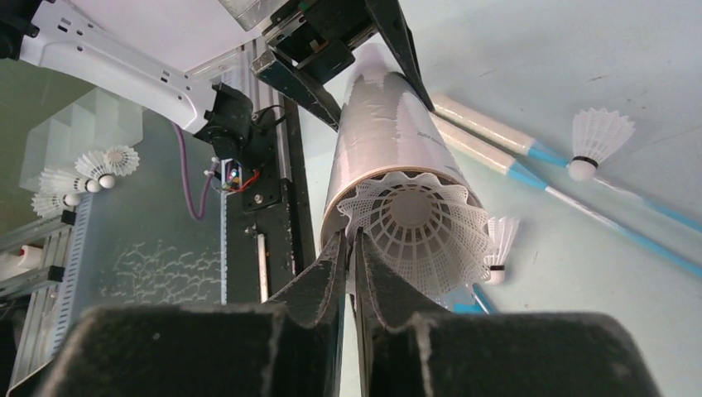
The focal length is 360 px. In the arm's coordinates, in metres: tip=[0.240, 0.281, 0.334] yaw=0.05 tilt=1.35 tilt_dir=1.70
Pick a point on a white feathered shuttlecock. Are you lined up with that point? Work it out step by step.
White feathered shuttlecock: pixel (417, 219)
Spot straight below the gripper: (350, 239)
Error right in the image ≈ 0.026 m
Error up in the image ≈ 0.014 m
Image right, in the arm's axes = (cos(yaw), sin(yaw)) = (cos(0.05), sin(0.05)) = (0.999, 0.050)
Image up, in the arm's axes = (-sin(yaw), cos(yaw)) = (-0.050, 0.999)
Move = error right * image right + error up * image up = 0.026 * (0.999, 0.050) + 0.014 * (-0.050, 0.999) = (0.025, 0.015) m
New position = tip + move = (0.240, 0.281) + (0.025, 0.015) = (0.265, 0.296) m
Distance to move = sqrt(0.025^2 + 0.015^2) = 0.029 m
Lined up (within 0.02 m)? 0.029 >= 0.02, so no
